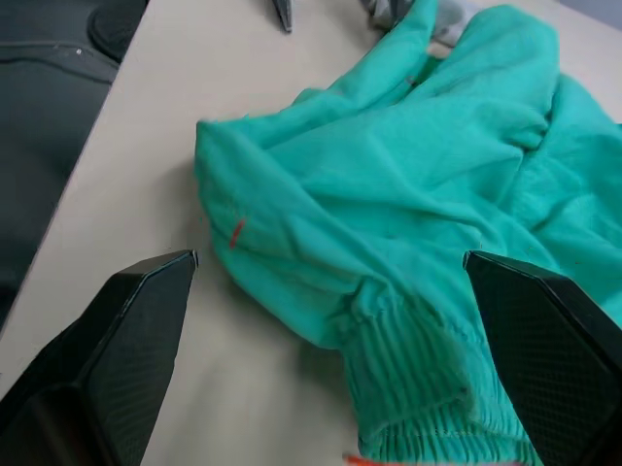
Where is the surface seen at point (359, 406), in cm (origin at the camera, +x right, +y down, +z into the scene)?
(1.5, 5.4, 11.6)

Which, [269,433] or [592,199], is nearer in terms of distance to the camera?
[269,433]

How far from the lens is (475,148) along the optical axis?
17.2 cm

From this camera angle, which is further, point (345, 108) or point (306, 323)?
point (345, 108)

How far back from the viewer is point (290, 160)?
139 mm

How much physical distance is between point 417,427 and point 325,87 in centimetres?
19.2

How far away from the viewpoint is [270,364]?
12.9 centimetres

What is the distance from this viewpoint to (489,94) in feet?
0.617

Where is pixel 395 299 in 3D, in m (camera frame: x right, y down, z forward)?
(0.026, 0.021, 0.118)

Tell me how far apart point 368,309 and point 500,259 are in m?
0.042

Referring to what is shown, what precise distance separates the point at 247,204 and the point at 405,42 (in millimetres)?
162

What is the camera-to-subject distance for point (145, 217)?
0.143 m

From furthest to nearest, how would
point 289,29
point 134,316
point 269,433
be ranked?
1. point 289,29
2. point 269,433
3. point 134,316

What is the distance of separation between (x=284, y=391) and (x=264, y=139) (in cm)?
9.2

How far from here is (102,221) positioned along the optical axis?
137 mm

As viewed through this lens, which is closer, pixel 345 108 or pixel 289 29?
pixel 345 108

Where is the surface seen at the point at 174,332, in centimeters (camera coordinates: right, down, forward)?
(-3.1, 2.3, 8.6)

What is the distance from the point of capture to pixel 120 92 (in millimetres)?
175

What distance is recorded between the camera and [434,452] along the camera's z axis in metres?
0.106

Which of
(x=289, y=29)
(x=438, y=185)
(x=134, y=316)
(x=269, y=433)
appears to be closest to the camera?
(x=134, y=316)

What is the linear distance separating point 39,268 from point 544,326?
14.2 cm

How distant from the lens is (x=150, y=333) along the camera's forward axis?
7.2 centimetres
